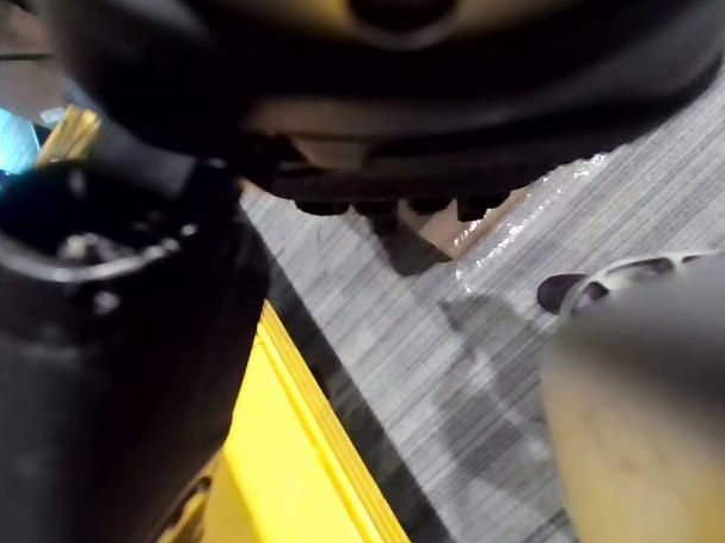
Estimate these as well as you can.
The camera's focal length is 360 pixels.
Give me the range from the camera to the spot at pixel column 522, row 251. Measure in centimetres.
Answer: ~57.5 cm
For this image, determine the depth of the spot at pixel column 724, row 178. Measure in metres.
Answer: ~0.467 m
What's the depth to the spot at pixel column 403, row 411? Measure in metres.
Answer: ~0.636 m
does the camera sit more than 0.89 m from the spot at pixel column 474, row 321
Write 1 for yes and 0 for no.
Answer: 0
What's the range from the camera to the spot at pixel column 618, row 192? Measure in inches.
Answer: ~20.5 in
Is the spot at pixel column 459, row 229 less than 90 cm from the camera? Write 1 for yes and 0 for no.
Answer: 1
